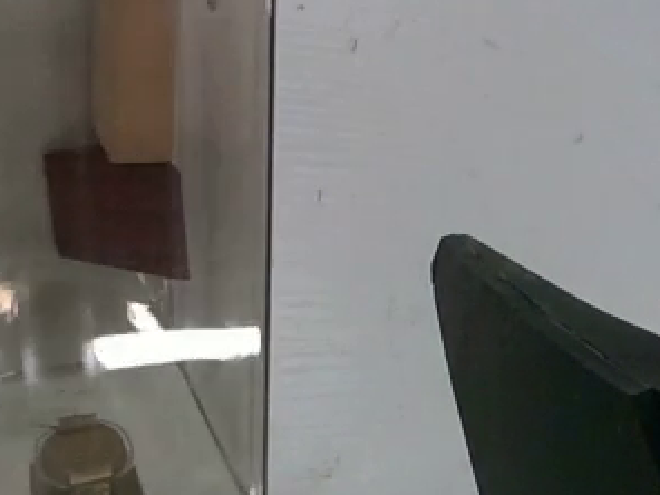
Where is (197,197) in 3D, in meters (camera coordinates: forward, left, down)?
(0.245, 0.037, -0.014)

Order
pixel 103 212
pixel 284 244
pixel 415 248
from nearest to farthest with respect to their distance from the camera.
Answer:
pixel 103 212, pixel 284 244, pixel 415 248

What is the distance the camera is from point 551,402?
0.345ft

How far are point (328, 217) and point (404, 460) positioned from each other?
99mm

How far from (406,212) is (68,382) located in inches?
4.44

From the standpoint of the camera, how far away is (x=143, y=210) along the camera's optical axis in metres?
0.239

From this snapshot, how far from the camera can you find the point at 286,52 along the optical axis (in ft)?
0.783

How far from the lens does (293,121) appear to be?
0.814 feet

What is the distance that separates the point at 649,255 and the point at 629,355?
243 mm

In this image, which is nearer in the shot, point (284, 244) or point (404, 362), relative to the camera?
point (284, 244)

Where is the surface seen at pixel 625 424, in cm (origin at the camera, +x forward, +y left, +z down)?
(8.7, -2.7, 1.6)

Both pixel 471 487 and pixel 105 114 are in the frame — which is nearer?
pixel 105 114

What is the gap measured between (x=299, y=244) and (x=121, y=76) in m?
0.075

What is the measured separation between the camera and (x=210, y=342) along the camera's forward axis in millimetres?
265

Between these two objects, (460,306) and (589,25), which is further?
(589,25)

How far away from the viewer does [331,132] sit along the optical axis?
0.834 ft

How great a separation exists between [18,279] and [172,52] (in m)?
0.074

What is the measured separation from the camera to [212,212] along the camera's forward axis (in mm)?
249

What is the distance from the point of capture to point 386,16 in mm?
247

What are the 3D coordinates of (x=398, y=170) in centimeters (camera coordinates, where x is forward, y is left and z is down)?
(26.9, -2.0, -2.3)

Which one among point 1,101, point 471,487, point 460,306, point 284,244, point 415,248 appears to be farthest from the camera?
point 471,487

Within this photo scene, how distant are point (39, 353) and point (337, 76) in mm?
114

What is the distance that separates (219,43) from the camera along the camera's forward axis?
0.230 meters
